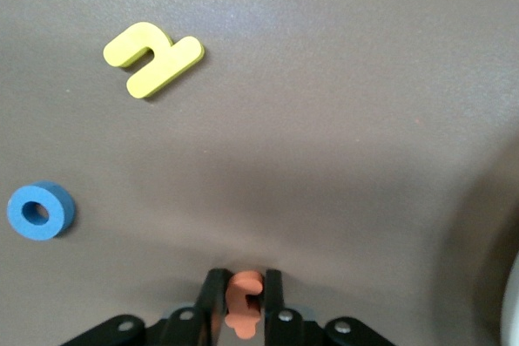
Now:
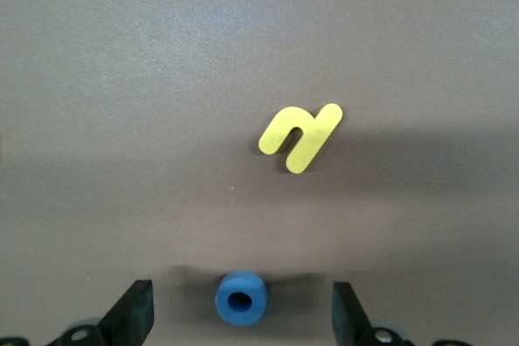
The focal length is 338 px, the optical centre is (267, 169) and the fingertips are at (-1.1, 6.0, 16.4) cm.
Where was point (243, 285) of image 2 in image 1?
[44, 197]
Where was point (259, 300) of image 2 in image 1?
[57, 217]
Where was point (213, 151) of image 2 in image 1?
[57, 42]
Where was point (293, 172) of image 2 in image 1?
[133, 95]
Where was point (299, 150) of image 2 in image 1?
[145, 74]
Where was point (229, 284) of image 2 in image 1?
[28, 191]
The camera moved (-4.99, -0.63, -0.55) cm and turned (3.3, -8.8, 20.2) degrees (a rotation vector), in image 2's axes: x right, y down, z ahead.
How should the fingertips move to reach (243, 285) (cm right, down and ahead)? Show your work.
Same point in image 1: (44, 197)
Lens distortion: small
Without the rotation = (44, 197) rotated by (-3.3, 8.8, -20.2) degrees = (133, 275)
Parallax in x = 133 − 243 = -110 px
Pixels from centre = 133 − 267 = -134 px
Depth = (focal length × move right − pixels from centre × move ahead) ÷ parallax = (338 × (-4.99) − (-134) × (-0.55)) ÷ (-110) = (-1686.62 − 73.7) ÷ (-110) = -1760.32 ÷ (-110) = 16.0 cm
Right of the camera = (x − centre x) × depth ÷ focal length = (243 − 267) × 16.0 ÷ 338 = -1.1 cm
Down from the camera = (y − centre y) × depth ÷ focal length = (285 − 169) × 16.0 ÷ 338 = 5.5 cm
From the fingertips = (right, down, depth) − fingertips = (-1.1, 5.5, 16.0) − (-1.1, 6.0, 16.4) = (0.0, -0.5, -0.4) cm
Between the fingers? yes
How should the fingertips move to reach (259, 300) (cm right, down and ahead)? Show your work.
Same point in image 1: (57, 217)
Lens distortion: small
Without the rotation = (57, 217) rotated by (-3.3, 8.8, -20.2) degrees = (150, 290)
Parallax in x = 150 − 259 = -109 px
Pixels from centre = 150 − 267 = -117 px
Depth = (focal length × move right − pixels from centre × move ahead) ÷ parallax = (338 × (-4.99) − (-117) × (-0.55)) ÷ (-109) = (-1686.62 − 64.35) ÷ (-109) = -1750.97 ÷ (-109) = 16.1 cm
Right of the camera = (x − centre x) × depth ÷ focal length = (259 − 267) × 16.1 ÷ 338 = -0.4 cm
Down from the camera = (y − centre y) × depth ÷ focal length = (300 − 169) × 16.1 ÷ 338 = 6.2 cm
From the fingertips = (right, down, depth) − fingertips = (-0.4, 6.2, 16.1) − (-1.1, 6.0, 16.4) = (0.7, 0.2, -0.3) cm
Between the fingers? yes
